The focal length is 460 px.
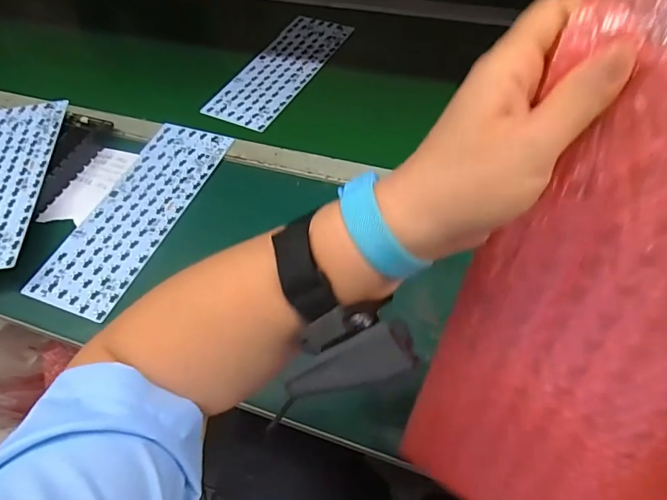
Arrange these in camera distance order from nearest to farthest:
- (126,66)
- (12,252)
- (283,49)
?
(12,252)
(283,49)
(126,66)

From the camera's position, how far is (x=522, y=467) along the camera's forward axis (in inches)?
11.92

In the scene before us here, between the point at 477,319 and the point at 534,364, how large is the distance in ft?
0.130

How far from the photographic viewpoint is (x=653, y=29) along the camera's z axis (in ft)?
0.603

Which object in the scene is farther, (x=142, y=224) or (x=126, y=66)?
(x=126, y=66)

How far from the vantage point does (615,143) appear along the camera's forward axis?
8.05 inches

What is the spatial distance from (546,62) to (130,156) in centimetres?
61.1

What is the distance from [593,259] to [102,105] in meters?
1.541

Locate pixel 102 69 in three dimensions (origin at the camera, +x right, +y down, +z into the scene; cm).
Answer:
(-74.7, -58.2, 148.4)

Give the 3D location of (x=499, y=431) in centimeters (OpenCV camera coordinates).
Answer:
(11.0, 12.0, 30.4)

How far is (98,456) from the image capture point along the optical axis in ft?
0.734

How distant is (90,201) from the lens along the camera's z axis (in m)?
0.629

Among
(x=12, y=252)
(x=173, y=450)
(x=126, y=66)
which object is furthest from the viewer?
(x=126, y=66)

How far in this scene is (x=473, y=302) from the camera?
0.276 metres

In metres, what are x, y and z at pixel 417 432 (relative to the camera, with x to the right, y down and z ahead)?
(0.064, 0.138, 0.348)

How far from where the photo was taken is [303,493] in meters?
0.571

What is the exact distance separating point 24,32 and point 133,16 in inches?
27.71

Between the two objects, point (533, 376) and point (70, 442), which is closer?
point (70, 442)

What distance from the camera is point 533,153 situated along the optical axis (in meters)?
0.192

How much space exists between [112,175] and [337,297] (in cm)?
53.6

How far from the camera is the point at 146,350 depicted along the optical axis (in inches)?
11.54

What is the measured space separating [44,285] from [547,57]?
1.866 feet

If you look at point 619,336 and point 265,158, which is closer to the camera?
point 619,336
